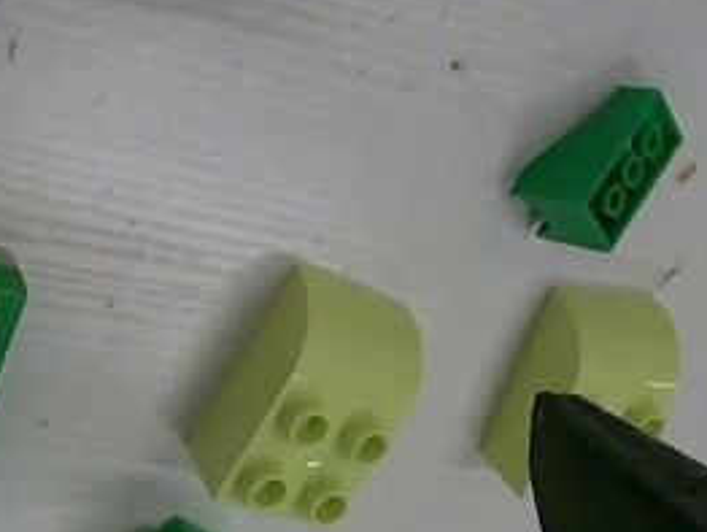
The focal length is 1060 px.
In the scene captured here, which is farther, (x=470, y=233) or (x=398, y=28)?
(x=470, y=233)

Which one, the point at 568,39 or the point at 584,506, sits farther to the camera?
the point at 568,39

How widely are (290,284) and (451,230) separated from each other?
3.8cm

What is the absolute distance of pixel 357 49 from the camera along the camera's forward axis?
0.650 ft

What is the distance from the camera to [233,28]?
0.185 m

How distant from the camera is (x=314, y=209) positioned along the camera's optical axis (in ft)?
0.689

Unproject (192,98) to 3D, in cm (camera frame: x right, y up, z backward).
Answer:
(-2.9, 3.0, -18.8)

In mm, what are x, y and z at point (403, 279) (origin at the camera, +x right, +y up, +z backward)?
(10, -3, -228)

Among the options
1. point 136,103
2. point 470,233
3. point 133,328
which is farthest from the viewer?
point 470,233

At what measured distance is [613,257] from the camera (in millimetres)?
252

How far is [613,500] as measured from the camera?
0.393 feet

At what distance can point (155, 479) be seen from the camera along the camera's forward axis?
22.5 cm

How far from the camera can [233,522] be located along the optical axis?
0.241m

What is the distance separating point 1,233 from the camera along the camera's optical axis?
18.4cm

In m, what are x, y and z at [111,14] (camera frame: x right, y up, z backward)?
(-0.041, 0.042, -0.175)

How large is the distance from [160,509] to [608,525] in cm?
13.2

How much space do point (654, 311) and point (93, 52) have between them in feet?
0.485

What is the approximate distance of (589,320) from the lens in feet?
0.801

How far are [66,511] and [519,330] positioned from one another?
11.1 cm

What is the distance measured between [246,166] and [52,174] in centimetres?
3.7

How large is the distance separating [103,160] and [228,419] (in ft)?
0.199

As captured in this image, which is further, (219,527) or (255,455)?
(219,527)

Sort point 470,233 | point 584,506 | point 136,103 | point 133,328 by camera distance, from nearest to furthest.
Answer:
1. point 584,506
2. point 136,103
3. point 133,328
4. point 470,233
